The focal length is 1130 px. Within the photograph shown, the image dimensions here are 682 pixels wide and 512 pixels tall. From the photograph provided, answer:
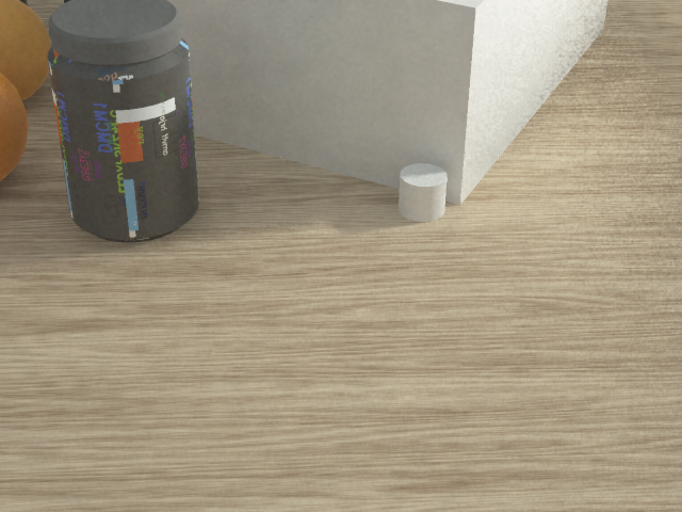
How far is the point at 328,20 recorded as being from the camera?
24.81 inches

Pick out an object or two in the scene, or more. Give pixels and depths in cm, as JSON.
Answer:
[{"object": "cap", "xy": [422, 192], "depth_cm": 62.4}, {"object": "jar", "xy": [124, 116], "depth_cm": 56.6}]

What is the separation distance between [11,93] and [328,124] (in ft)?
0.59

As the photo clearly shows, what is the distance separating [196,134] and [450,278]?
216 mm

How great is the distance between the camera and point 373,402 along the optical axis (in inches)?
19.99

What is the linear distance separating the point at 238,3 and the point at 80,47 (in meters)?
0.13

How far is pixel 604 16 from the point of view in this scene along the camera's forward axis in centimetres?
86.6

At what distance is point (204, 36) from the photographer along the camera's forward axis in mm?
676

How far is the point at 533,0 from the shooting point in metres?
0.68

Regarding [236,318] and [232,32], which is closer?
[236,318]

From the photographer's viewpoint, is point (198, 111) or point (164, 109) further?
point (198, 111)

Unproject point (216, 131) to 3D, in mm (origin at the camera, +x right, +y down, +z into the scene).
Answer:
(-78, -78, 709)

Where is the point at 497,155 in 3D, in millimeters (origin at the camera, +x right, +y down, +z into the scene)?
(97, -62, 694)

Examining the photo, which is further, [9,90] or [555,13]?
[555,13]

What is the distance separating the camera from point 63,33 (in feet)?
1.82

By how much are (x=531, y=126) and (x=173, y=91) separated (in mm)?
264

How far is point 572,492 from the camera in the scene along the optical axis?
462 millimetres

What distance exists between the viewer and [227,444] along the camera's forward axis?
0.48m
